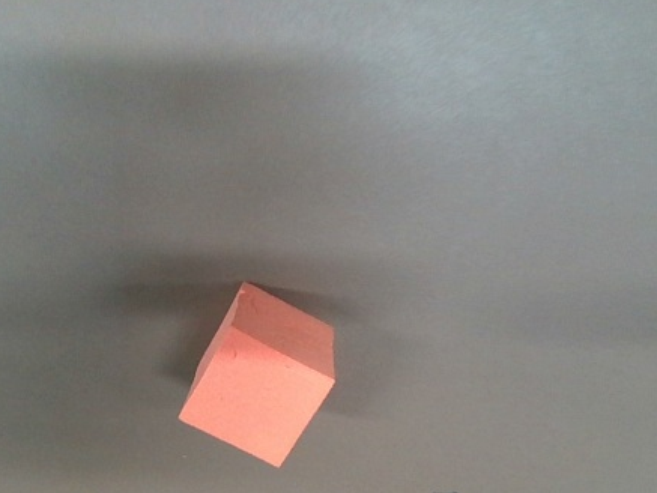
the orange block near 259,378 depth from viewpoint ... 28 centimeters
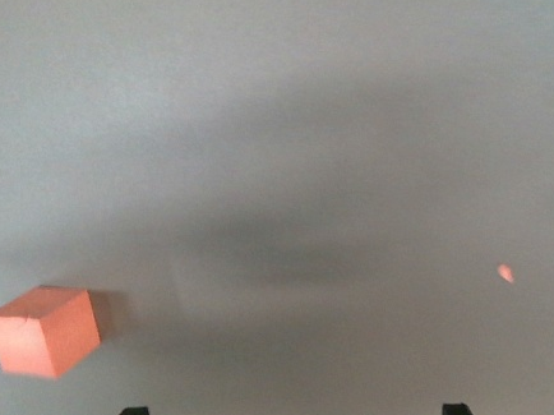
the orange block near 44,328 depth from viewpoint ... 44 centimeters
